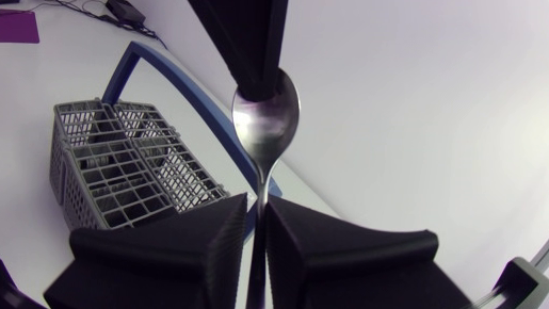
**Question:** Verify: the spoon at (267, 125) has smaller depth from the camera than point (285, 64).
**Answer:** Yes.

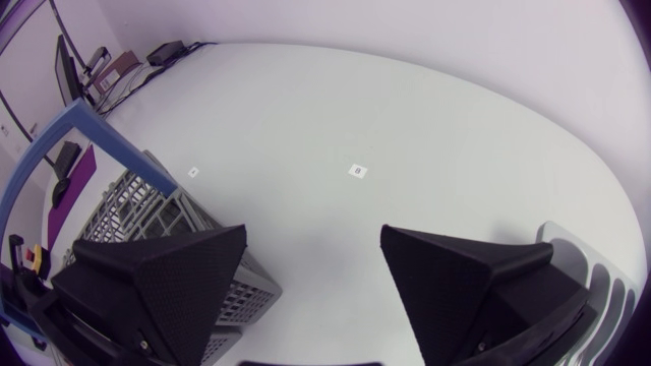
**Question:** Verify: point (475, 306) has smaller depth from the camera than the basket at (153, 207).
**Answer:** Yes.

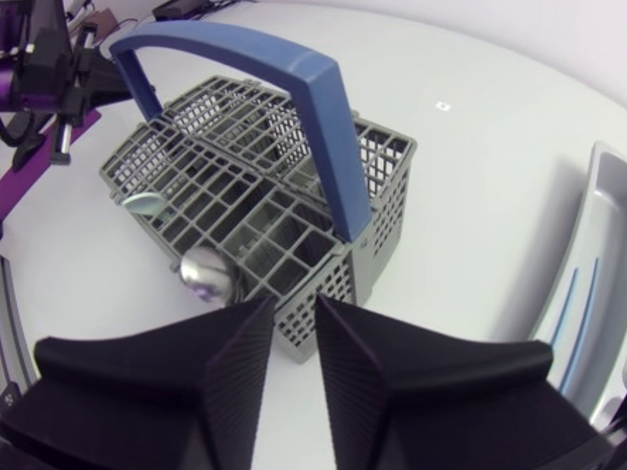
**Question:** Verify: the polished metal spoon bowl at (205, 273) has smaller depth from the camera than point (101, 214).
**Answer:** Yes.

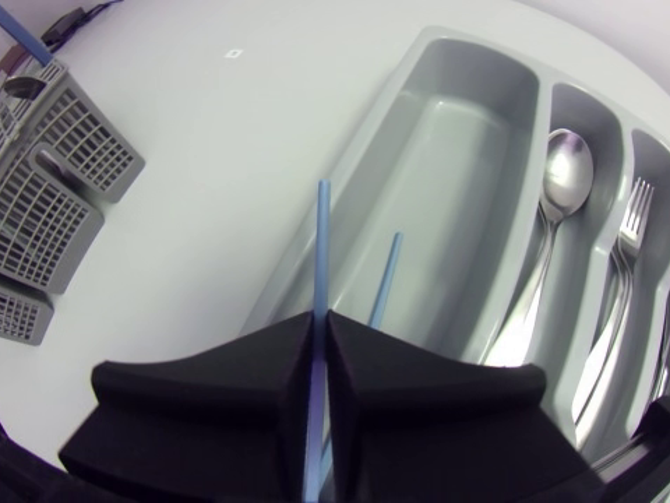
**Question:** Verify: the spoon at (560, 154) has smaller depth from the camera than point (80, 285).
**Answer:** Yes.

